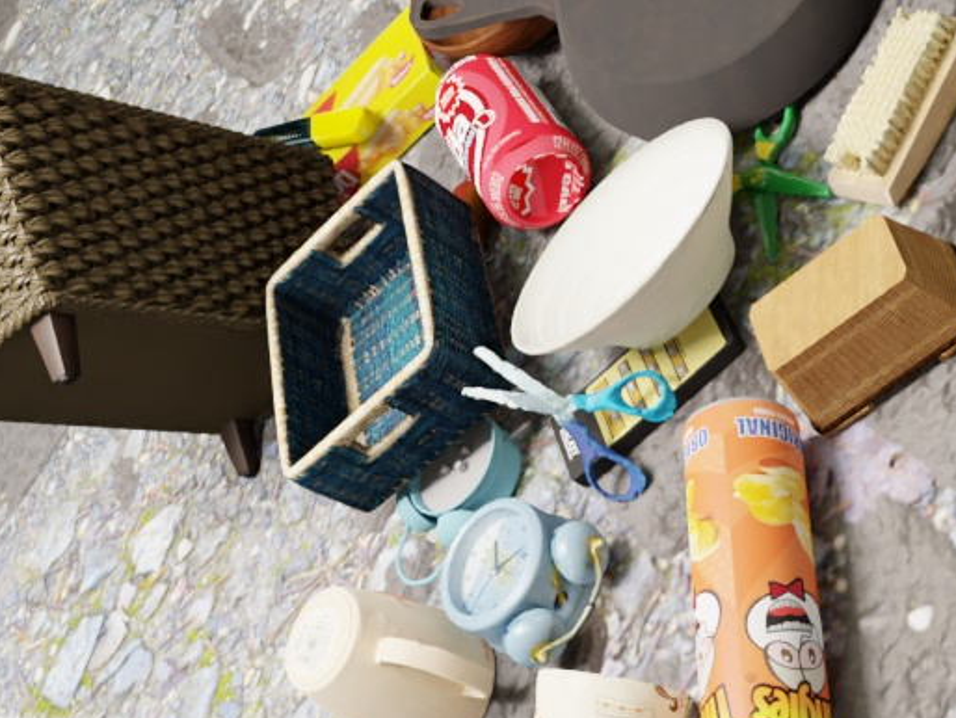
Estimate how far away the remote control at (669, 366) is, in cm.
101.6
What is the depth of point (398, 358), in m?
1.067
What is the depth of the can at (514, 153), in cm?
116.8
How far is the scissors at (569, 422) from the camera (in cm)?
99.7
